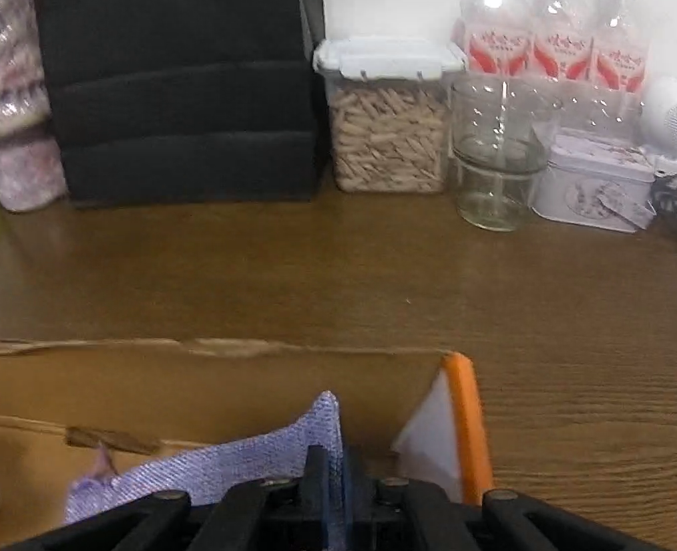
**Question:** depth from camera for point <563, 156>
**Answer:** 37 cm.

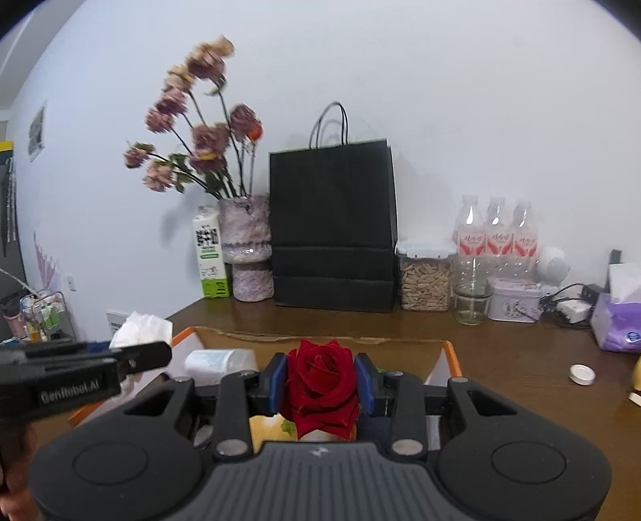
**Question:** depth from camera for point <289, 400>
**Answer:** 12 cm.

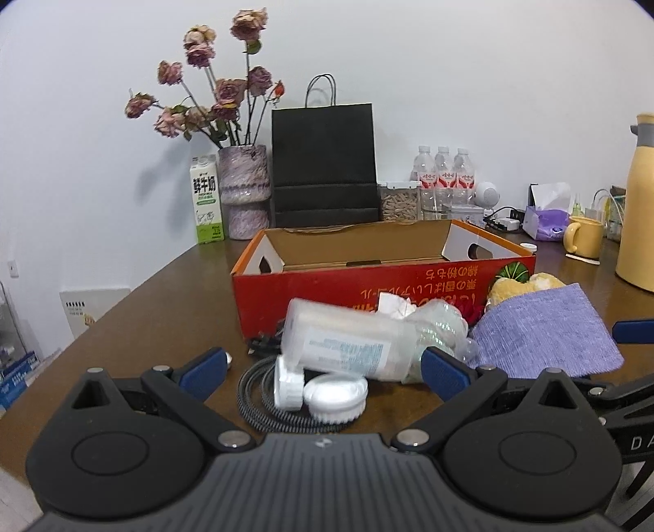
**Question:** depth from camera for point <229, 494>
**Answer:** 4 cm.

